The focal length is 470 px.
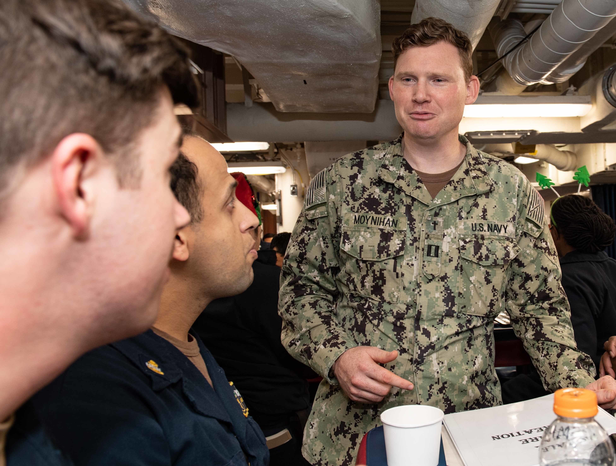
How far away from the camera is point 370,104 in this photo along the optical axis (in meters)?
4.12

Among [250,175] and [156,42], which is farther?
[250,175]

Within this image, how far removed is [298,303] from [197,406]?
2.19 ft

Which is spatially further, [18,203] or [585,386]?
[585,386]

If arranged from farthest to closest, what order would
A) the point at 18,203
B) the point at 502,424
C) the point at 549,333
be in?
the point at 549,333, the point at 502,424, the point at 18,203

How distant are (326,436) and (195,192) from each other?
96cm

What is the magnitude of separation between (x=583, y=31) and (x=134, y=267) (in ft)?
9.52

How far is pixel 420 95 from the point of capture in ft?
5.29

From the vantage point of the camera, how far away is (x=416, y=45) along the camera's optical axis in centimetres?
169

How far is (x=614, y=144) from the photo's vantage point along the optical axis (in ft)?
22.4

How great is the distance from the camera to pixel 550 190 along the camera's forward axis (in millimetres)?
9234

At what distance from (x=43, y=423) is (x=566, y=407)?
2.32ft

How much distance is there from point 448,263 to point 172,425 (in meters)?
1.05

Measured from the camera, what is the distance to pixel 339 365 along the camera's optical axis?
54.4 inches

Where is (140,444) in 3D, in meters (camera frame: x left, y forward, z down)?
(0.28, 0.79, 0.36)

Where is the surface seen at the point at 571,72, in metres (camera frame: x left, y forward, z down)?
(-2.01, 3.56, -1.22)

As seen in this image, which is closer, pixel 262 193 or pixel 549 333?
pixel 549 333

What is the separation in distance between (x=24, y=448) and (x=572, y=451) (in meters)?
0.78

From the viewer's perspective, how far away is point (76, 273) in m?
0.47

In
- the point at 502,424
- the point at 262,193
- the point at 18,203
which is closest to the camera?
the point at 18,203

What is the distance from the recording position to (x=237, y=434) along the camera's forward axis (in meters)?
1.14

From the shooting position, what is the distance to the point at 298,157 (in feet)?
27.7

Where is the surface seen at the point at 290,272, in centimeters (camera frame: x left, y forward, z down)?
(6, 173, 15)
